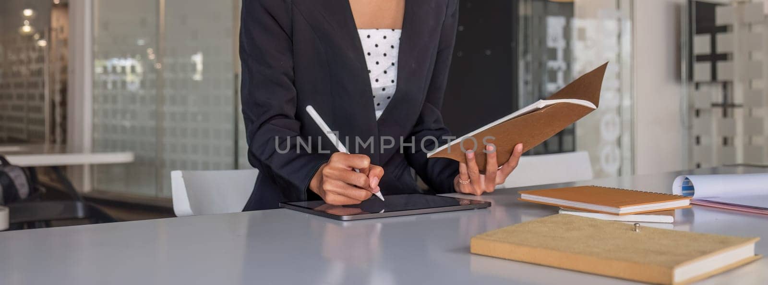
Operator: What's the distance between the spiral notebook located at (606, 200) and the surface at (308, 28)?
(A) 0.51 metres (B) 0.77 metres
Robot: (A)
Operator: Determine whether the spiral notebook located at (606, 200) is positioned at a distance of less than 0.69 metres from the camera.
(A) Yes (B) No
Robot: (B)
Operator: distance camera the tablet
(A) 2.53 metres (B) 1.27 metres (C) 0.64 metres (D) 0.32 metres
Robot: (B)
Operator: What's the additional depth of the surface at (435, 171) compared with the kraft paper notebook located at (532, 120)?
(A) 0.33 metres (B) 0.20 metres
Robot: (A)
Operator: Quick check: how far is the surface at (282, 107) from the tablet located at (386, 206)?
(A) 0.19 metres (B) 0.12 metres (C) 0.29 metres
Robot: (C)
